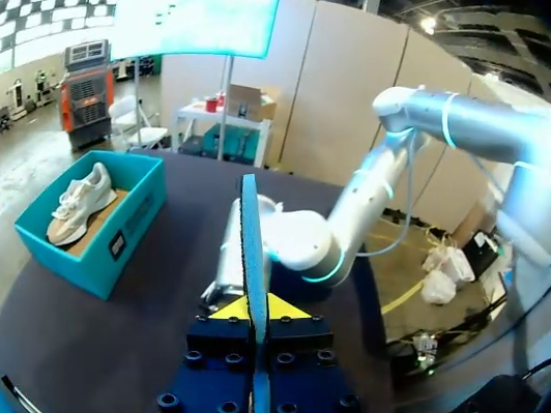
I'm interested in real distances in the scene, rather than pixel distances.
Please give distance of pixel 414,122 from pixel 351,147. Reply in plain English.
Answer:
It's about 1.64m.
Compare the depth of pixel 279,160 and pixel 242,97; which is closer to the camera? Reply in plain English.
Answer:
Closer: pixel 242,97
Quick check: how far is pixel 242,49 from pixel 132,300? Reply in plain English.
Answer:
1.28m
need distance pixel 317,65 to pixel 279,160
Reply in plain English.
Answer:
Somewhere around 1.02m.
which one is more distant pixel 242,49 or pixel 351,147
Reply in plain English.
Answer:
Farther: pixel 351,147
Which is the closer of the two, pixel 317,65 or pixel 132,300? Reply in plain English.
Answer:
Pixel 132,300 is nearer the lens.
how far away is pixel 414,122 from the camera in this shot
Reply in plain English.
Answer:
0.36m from the camera.
